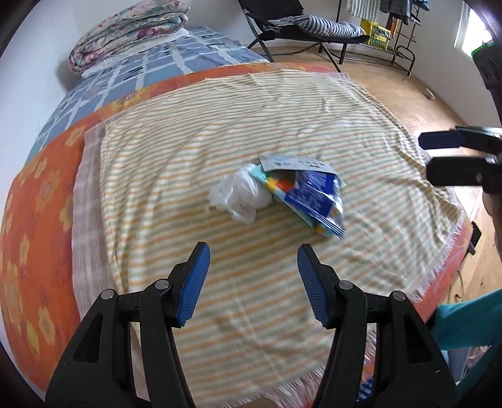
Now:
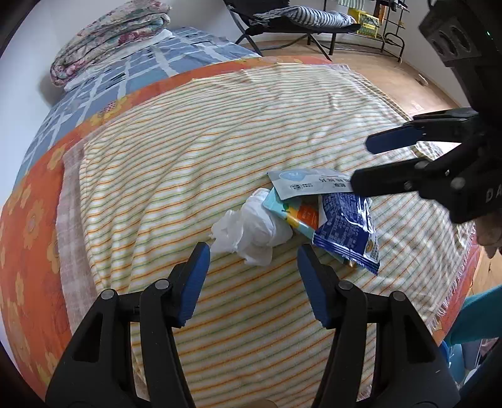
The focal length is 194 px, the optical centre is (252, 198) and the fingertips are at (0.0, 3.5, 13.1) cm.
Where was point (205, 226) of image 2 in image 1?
[205, 190]
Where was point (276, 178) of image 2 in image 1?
[264, 159]
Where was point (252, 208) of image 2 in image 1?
[240, 174]
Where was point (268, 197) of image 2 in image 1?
[254, 169]
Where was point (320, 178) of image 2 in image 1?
[299, 160]
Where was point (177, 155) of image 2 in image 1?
[187, 138]
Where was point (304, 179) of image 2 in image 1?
[286, 160]
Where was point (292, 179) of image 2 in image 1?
[276, 159]
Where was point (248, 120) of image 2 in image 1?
[248, 116]
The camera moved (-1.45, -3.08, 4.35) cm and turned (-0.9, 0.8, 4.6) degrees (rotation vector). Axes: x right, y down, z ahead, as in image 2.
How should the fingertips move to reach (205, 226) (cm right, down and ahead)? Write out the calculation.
Match in image 1: (205, 190)
Lens distortion: small
Without the rotation = (205, 190) rotated by (0.9, -0.8, -4.6) degrees = (201, 191)
Parallax in y = 191 - 226 = -35 px
Pixels from centre = 191 - 198 = -7 px
Depth = (focal length * move down - pixels from centre * move ahead) / parallax = (194 * (-3.08) - (-7) * 4.35) / (-35) = (-597.52 - (-30.45)) / (-35) = -567.07 / (-35) = 16.2 cm
Right of the camera = (x - centre x) * depth / focal length = (205 - 252) * 16.2 / 194 = -3.9 cm
Down from the camera = (y - centre y) * depth / focal length = (226 - 198) * 16.2 / 194 = 2.3 cm
Offset = (right, down, depth) - fingertips = (-3.9, 2.3, 16.2) - (0.0, 3.5, 13.1) = (-3.9, -1.2, 3.1) cm
If I closed now, would that point be between the fingertips? no
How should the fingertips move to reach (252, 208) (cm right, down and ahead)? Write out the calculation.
Match in image 1: (240, 174)
Lens distortion: small
Without the rotation = (240, 174) rotated by (0.9, -0.8, -4.6) degrees = (235, 172)
Parallax in y = 172 - 208 = -36 px
Pixels from centre = 172 - 198 = -26 px
Depth = (focal length * move down - pixels from centre * move ahead) / parallax = (194 * (-3.08) - (-26) * 4.35) / (-36) = (-597.52 - (-113.1)) / (-36) = -484.42 / (-36) = 13.5 cm
Right of the camera = (x - centre x) * depth / focal length = (252 - 252) * 13.5 / 194 = 0.0 cm
Down from the camera = (y - centre y) * depth / focal length = (208 - 198) * 13.5 / 194 = 0.7 cm
Offset = (right, down, depth) - fingertips = (0.0, 0.7, 13.5) - (0.0, 3.5, 13.1) = (0.0, -2.8, 0.4) cm
If I closed now, would that point be between the fingertips? no
